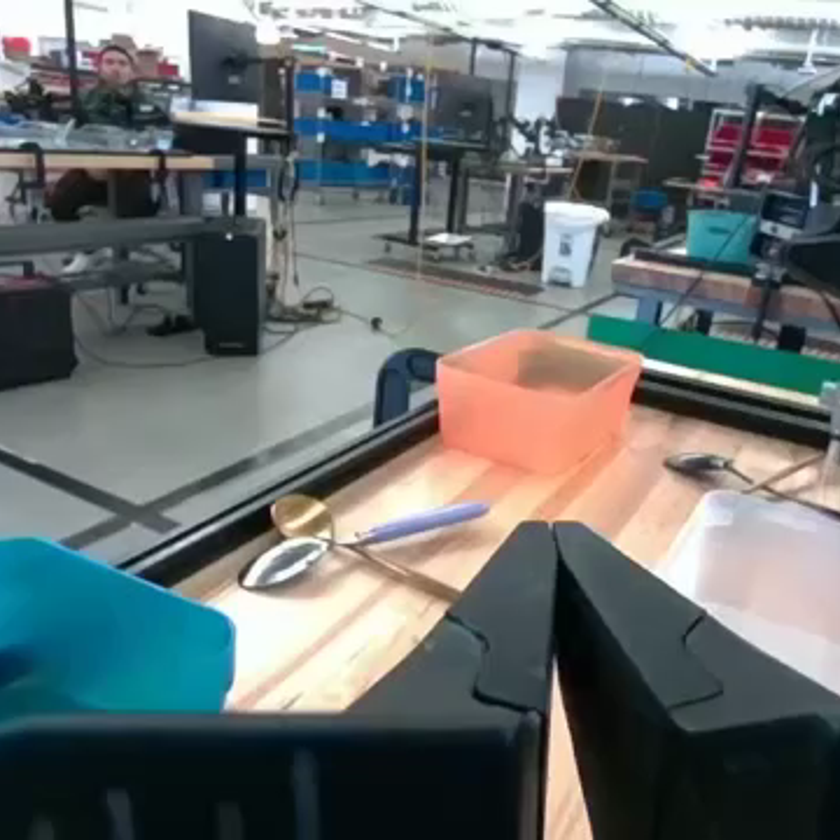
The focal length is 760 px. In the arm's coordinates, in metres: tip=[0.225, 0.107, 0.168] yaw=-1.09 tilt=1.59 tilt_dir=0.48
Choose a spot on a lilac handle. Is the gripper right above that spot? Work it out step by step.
Lilac handle: at (467, 512)
Going straight down, the gripper lands: below the picture
Error right in the picture ≈ -0.006 m
Error up in the picture ≈ 0.355 m
Picture right, in the arm's axes = (cos(yaw), sin(yaw)) = (cos(-1.09), sin(-1.09)) = (0.462, -0.887)
Picture up, in the arm's axes = (-sin(yaw), cos(yaw)) = (0.887, 0.462)
Move = error right * picture right + error up * picture up = -0.006 * (0.462, -0.887) + 0.355 * (0.887, 0.462) = (0.312, 0.169) m
Target = tip + move = (0.225, 0.107) + (0.312, 0.169) = (0.537, 0.276) m
Distance to move = sqrt(0.312^2 + 0.169^2) = 0.355 m
Lined up (within 0.02 m)? 0.355 >= 0.02, so no
